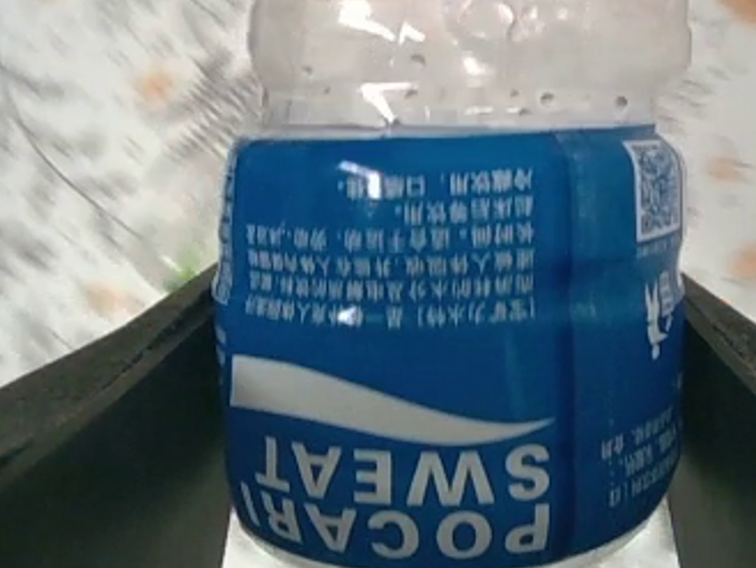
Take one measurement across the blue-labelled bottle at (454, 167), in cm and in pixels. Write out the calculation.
Real size ≈ 5.5 cm
Edges: (232, 162), (682, 174)
Apparent size = √((682 − 232)² + (174 − 162)²) = 450 px
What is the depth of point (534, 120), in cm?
10.5
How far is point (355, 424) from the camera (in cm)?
9.4
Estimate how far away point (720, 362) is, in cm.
10.4
